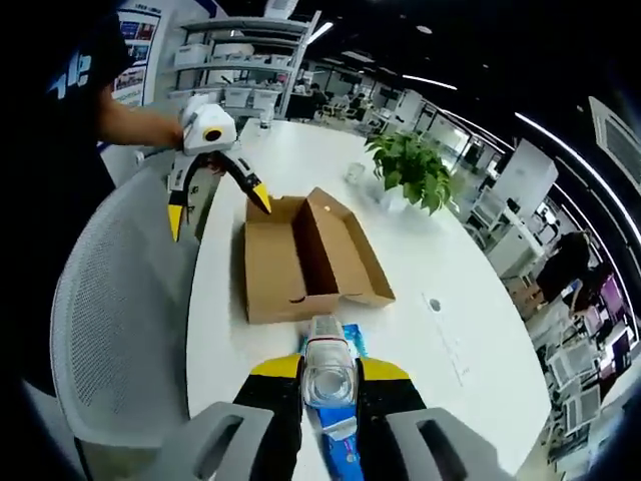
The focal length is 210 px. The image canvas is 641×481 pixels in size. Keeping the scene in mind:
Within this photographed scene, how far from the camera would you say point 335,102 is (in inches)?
186.19

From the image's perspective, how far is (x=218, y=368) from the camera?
28.4cm

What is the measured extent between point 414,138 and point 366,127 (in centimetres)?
520.2

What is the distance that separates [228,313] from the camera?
35.7cm

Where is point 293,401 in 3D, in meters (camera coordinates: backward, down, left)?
(-0.065, 0.053, 0.013)

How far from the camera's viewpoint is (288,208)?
534 mm

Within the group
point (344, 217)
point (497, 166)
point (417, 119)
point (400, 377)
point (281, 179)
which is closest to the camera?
point (400, 377)

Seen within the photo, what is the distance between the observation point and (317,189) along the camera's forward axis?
0.53 meters

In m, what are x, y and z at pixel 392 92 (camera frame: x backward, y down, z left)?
(-4.741, -4.980, -1.870)

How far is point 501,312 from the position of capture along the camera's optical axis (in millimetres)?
634

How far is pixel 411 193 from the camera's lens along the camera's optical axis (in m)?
0.67

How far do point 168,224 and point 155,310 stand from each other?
6.59 inches

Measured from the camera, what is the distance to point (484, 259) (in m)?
0.87

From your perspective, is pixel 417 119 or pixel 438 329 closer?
pixel 438 329

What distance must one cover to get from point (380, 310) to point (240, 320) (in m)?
0.30

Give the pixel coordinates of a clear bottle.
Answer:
(329, 369)

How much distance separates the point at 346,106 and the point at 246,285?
6.24 m

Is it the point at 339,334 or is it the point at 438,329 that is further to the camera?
the point at 438,329
